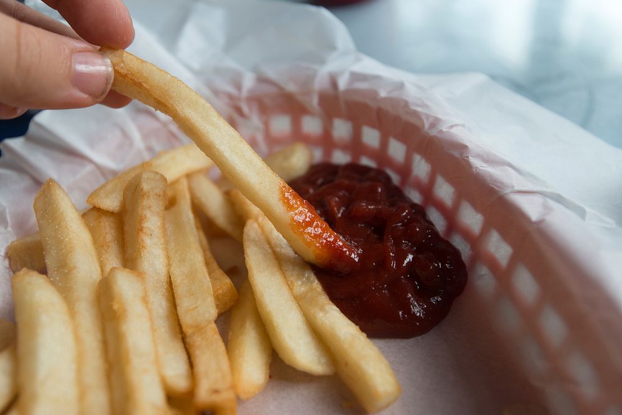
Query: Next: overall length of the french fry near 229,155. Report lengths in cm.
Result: 8.5
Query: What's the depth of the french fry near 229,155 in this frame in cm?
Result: 18.9
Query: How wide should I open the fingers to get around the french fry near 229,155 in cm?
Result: 0.9
